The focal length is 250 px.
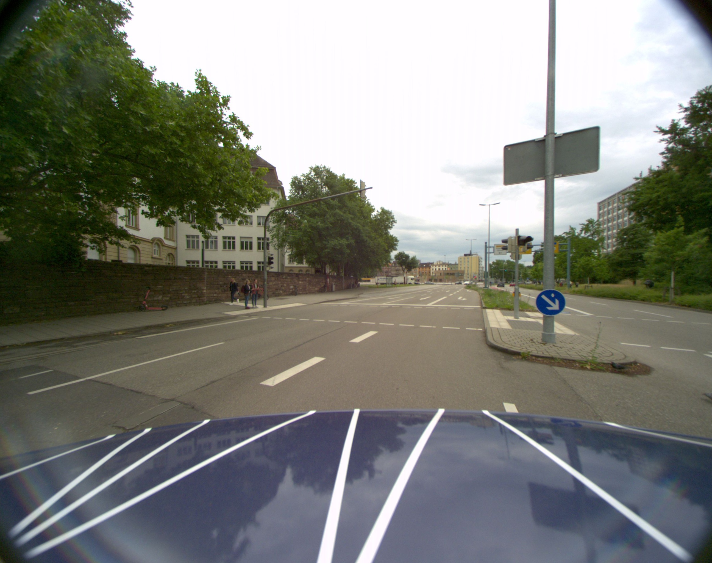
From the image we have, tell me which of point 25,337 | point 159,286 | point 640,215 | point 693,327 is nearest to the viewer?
point 25,337

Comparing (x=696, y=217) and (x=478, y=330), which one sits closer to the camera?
(x=478, y=330)

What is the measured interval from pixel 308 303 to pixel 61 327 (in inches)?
460

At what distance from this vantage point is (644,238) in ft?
137

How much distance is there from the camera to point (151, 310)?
12.0m

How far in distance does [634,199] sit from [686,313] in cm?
1828

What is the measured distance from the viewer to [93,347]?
673 centimetres

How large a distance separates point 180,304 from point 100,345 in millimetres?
7444

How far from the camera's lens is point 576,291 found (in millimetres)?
31327

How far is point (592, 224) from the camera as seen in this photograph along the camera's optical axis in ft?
186

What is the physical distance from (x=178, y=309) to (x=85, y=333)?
577cm

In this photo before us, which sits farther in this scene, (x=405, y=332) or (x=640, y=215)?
(x=640, y=215)

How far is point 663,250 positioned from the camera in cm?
1673

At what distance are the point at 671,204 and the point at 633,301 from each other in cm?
1155

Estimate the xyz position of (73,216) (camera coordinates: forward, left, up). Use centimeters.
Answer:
(1360, 1545, 367)

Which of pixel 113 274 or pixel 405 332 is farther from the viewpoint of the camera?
pixel 113 274

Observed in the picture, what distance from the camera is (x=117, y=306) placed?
36.9ft

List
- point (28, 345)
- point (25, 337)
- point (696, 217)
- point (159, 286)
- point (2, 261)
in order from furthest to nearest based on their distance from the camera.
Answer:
point (696, 217) → point (159, 286) → point (2, 261) → point (25, 337) → point (28, 345)

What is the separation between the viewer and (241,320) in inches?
446

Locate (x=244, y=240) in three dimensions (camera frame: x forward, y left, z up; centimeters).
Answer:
(3583, 1614, 624)

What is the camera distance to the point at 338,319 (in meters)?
10.9

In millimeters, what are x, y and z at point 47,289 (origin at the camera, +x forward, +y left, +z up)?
(9223, 11438, -191)

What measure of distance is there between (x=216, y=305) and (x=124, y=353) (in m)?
10.5
